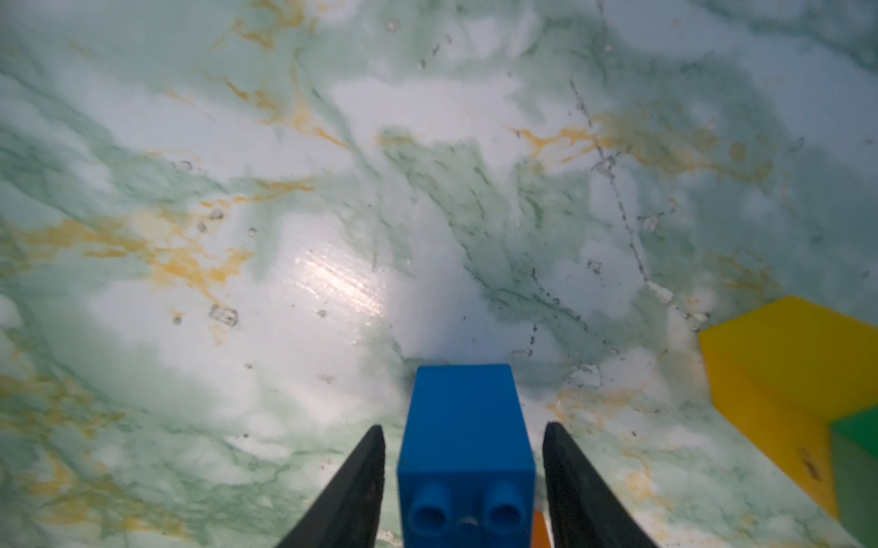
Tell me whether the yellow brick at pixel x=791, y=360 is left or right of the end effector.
right
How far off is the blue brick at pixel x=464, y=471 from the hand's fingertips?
2.8 cm
